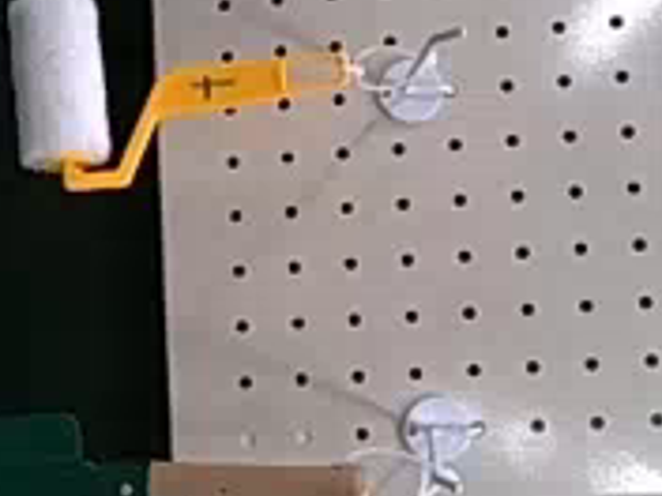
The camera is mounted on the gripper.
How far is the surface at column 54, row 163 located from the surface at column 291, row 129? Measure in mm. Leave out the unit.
127
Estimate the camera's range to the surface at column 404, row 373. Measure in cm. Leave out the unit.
42.0
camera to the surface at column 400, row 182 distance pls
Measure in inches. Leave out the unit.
16.9
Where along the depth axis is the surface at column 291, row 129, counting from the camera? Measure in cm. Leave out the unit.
43.1
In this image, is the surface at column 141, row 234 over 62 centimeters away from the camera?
No
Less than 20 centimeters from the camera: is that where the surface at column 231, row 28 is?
No
